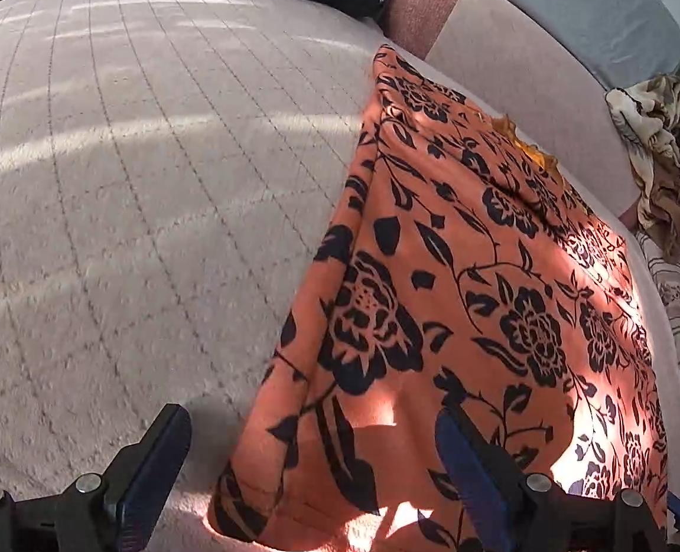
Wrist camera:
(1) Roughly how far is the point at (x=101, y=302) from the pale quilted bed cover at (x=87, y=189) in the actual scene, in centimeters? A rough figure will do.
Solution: Best guess: 6 cm.
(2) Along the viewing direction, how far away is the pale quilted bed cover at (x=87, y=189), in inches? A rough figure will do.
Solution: Looks like 5 in.
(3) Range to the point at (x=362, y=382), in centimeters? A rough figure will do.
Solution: It's roughly 14 cm from the lens.
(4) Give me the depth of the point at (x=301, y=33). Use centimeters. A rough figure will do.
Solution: The depth is 35 cm.
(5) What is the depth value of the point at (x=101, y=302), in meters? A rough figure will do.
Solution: That's 0.12 m.
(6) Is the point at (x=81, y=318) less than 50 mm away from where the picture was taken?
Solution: no
